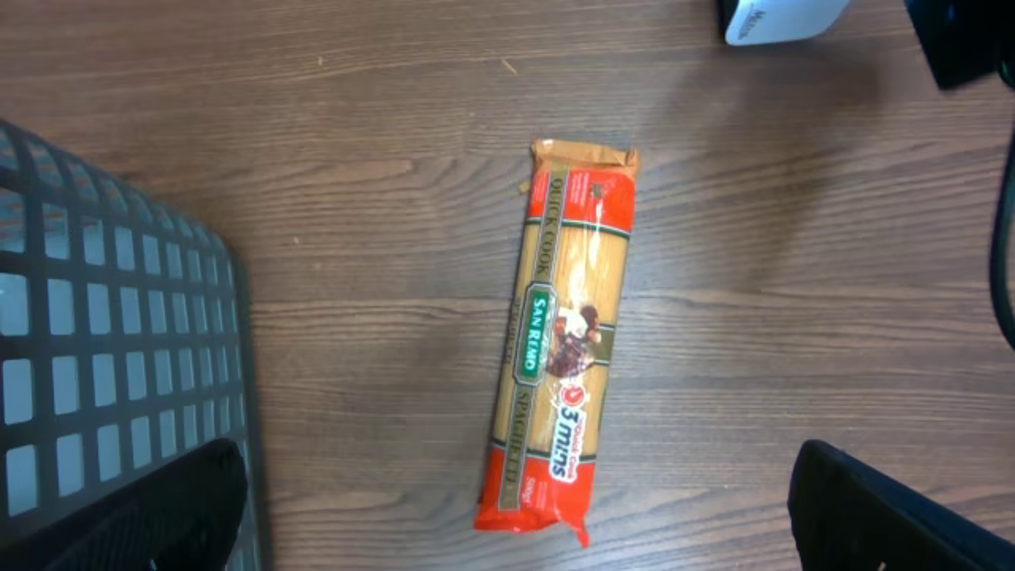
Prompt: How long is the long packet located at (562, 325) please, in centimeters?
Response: 31.1 cm.

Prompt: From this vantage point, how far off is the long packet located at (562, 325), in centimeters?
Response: 40.1 cm.

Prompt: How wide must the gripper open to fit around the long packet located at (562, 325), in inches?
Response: 3.3 in.

